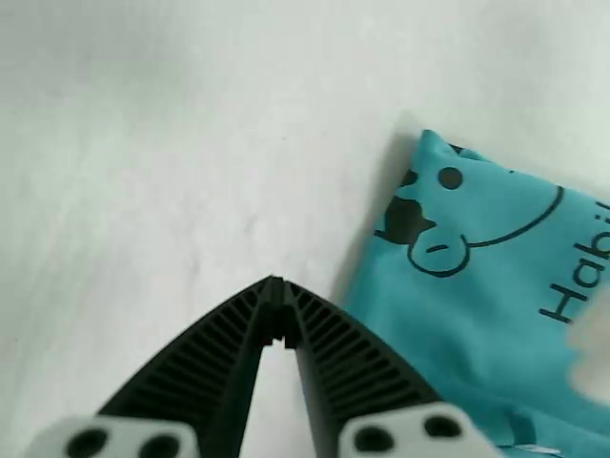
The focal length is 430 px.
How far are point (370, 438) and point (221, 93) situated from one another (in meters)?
0.16

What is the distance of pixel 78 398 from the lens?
212 mm

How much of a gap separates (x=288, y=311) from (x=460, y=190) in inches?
4.50

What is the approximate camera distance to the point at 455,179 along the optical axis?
19.3cm

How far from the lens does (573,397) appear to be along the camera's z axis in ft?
0.73

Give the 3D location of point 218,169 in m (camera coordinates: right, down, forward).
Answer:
(-0.039, -0.027, 0.197)

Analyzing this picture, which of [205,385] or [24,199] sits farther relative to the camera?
[24,199]

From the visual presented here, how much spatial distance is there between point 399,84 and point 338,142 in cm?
3.8

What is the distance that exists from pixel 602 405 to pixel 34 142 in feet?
0.99

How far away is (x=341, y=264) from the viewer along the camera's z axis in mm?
212

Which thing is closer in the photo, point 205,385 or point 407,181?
point 205,385

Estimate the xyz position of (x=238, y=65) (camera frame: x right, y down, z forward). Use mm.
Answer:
(-29, -72, 190)

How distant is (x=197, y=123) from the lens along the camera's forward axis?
193 millimetres

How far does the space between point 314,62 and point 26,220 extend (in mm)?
147

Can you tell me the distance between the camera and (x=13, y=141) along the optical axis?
0.19m

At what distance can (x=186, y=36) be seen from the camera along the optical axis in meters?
0.19

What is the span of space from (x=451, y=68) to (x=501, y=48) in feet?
0.08

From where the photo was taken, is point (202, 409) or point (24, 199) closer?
point (202, 409)

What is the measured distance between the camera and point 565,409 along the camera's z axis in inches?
8.76

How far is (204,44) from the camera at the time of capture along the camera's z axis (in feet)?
0.61

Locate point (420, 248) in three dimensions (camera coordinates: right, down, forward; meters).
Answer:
(0.055, 0.009, 0.203)
